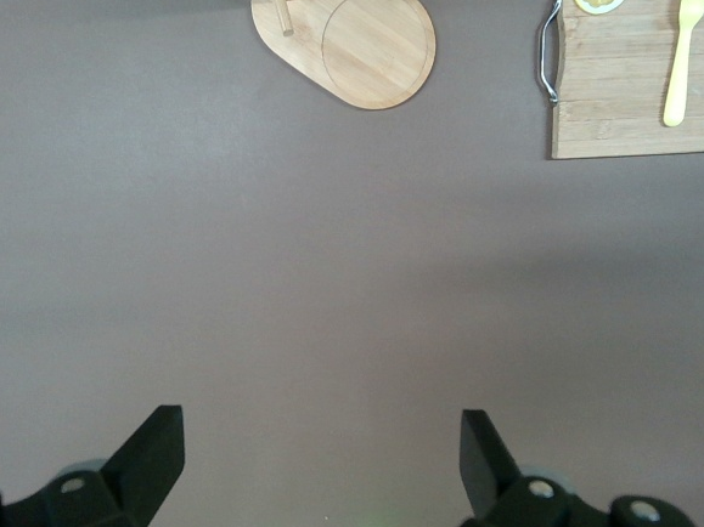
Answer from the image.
(1) What's the depth to the spot at (245, 7)?
[1] 0.527 m
[2] 0.917 m
[3] 0.303 m
[4] 0.174 m
Solution: [1]
(2) depth of the spot at (282, 293)
[1] 0.875 m
[2] 0.601 m
[3] 0.413 m
Solution: [2]
(3) What's the z-distance of the spot at (358, 424) from the camera?
[1] 5.066 m
[2] 2.544 m
[3] 1.278 m
[4] 0.642 m
Solution: [4]
(4) What's the camera depth reading for the spot at (168, 514)?
[1] 0.473 m
[2] 0.673 m
Solution: [2]
(5) Could you tell me how far apart the spot at (221, 231) and the spot at (4, 339) really are?
[1] 0.581 m
[2] 0.327 m
[3] 0.185 m
[4] 0.104 m
Solution: [2]
(6) Straight-line distance, the spot at (358, 424) to the spot at (319, 329)?
[1] 1.489 m
[2] 0.146 m
[3] 0.686 m
[4] 0.316 m
Solution: [2]
(7) Could you work out the distance between the spot at (168, 514) and the spot at (245, 7)?
[1] 0.680 m
[2] 1.291 m
[3] 0.358 m
Solution: [1]
(8) Find the depth of the spot at (4, 339).
[1] 1.576 m
[2] 0.983 m
[3] 0.614 m
Solution: [3]
